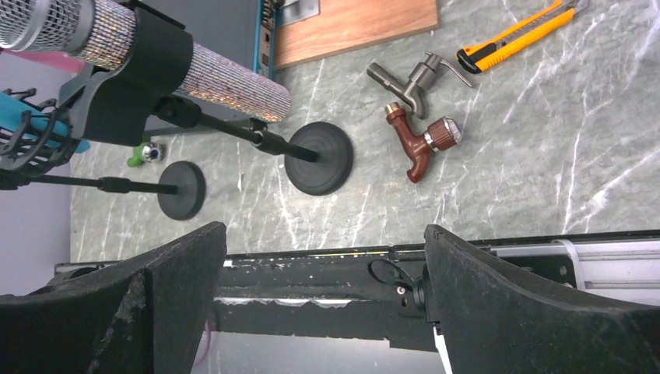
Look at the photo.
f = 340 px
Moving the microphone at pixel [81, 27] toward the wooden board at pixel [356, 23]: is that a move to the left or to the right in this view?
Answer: right
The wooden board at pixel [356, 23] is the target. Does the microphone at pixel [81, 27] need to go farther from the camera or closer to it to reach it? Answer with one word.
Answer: farther
